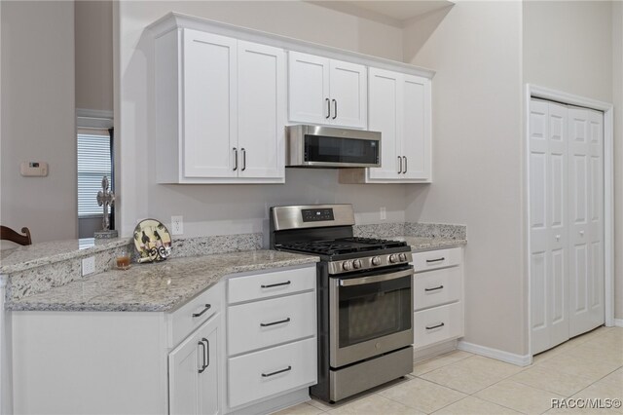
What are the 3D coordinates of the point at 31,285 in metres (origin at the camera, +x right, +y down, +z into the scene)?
(-1.12, 0.31, 2.05)

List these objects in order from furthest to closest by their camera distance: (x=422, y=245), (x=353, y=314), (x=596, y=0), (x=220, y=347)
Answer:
1. (x=596, y=0)
2. (x=422, y=245)
3. (x=353, y=314)
4. (x=220, y=347)

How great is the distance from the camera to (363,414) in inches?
116

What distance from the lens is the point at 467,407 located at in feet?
9.87

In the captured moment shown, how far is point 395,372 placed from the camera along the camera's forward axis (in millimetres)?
3355

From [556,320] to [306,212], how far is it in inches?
87.7

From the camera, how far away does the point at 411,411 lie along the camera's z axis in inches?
117

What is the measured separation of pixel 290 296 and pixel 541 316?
2.15 m

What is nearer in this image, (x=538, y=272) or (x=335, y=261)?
(x=335, y=261)

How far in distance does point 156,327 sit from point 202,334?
19.0 inches

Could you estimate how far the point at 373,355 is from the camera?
10.5 ft

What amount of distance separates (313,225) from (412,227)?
1.20 m

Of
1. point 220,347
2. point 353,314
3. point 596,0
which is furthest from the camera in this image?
point 596,0

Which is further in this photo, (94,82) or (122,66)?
(94,82)

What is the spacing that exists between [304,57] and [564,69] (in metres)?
2.22

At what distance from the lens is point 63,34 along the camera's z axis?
4863mm

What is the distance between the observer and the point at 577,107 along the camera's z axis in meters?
4.38

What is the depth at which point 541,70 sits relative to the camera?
3893 millimetres

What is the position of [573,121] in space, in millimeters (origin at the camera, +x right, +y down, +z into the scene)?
(2192, -720, 4297)

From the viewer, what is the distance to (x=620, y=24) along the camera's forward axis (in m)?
4.76

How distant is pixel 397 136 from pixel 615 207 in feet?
7.58

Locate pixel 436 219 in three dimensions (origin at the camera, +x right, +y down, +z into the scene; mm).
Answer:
(1040, 101, 4273)

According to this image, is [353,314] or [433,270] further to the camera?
[433,270]
